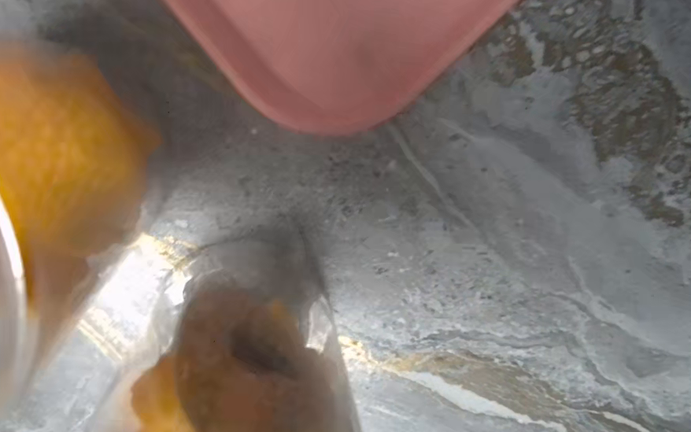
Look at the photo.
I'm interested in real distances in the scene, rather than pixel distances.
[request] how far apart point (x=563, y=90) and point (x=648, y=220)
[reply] I'd say 50 millimeters.
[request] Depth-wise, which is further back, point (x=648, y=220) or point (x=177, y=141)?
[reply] That would be point (x=648, y=220).
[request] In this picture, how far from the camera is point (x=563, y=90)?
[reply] It's roughly 177 millimeters from the lens.
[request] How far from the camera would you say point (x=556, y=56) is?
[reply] It's about 175 millimeters away.
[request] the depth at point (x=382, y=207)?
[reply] 177 millimeters.
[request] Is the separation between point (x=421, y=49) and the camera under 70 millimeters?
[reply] Nope
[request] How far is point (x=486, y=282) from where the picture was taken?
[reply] It's 187 millimeters away.
